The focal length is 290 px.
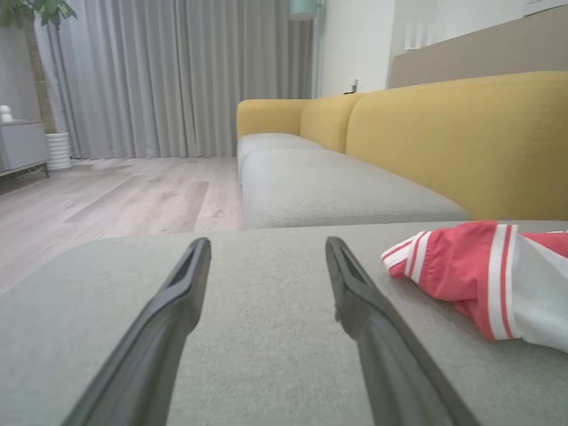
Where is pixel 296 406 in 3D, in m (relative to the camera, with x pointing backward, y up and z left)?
(-0.200, -0.139, -0.009)

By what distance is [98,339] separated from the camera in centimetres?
24.9

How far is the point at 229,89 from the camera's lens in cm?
354.4

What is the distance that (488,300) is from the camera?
0.239m

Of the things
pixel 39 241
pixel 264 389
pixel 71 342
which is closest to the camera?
pixel 264 389

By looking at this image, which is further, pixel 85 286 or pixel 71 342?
pixel 85 286

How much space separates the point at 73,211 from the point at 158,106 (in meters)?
2.191

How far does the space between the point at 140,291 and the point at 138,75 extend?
3771 millimetres

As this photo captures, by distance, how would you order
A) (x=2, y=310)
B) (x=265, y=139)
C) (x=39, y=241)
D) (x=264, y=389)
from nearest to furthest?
(x=264, y=389), (x=2, y=310), (x=39, y=241), (x=265, y=139)

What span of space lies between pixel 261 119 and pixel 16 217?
2.105 m

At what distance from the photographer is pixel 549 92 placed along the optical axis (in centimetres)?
66.8

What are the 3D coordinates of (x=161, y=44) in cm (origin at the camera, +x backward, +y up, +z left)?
(-326.0, 193.0, 139.8)

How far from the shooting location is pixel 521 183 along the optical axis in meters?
0.718

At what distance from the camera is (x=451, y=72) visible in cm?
135.3

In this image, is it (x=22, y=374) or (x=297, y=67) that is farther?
(x=297, y=67)

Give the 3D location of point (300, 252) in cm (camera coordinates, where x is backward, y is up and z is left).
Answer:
(-41.0, -5.6, -2.2)

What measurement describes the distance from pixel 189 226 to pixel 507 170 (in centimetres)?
132.5

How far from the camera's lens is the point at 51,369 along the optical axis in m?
0.217

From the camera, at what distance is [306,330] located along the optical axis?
265 millimetres

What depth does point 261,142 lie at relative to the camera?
2.039 m

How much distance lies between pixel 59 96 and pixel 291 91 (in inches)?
108.63

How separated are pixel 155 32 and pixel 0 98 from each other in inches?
67.04

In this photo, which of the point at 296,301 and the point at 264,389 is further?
the point at 296,301
